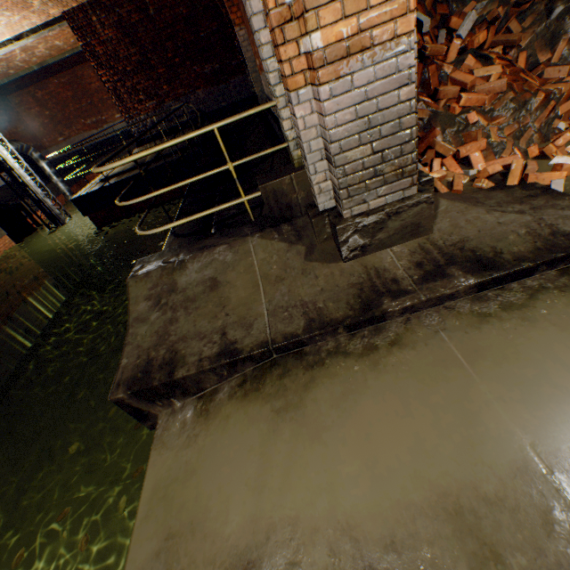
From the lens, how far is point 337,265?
8.86 ft

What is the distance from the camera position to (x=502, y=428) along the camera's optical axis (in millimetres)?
1539

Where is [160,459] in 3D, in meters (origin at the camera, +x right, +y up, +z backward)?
(-1.00, -1.40, -2.29)

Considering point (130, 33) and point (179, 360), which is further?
point (130, 33)

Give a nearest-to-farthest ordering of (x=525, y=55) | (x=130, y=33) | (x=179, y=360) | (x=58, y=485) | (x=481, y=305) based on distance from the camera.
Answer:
1. (x=481, y=305)
2. (x=179, y=360)
3. (x=525, y=55)
4. (x=58, y=485)
5. (x=130, y=33)

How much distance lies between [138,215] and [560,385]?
11770 millimetres

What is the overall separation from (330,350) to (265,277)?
1004 mm

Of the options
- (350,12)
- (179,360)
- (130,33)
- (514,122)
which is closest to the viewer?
(350,12)

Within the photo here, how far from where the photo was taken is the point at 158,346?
8.80ft

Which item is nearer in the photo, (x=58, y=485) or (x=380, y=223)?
(x=380, y=223)

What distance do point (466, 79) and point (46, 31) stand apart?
1267 centimetres

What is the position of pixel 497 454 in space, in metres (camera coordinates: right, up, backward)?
(1.09, -0.87, -1.46)

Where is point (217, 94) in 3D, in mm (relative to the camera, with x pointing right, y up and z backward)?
(-2479, 7011, -10508)

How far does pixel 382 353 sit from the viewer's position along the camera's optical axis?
82.4 inches

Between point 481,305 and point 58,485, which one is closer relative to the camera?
point 481,305

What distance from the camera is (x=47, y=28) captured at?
8969 millimetres

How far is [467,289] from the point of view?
2186 mm

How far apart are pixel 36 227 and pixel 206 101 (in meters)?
10.4

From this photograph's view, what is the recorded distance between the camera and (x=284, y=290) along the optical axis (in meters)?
2.69

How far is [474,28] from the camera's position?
422 centimetres

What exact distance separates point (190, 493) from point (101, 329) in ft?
42.8

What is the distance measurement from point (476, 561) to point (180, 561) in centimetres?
158

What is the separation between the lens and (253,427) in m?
2.03
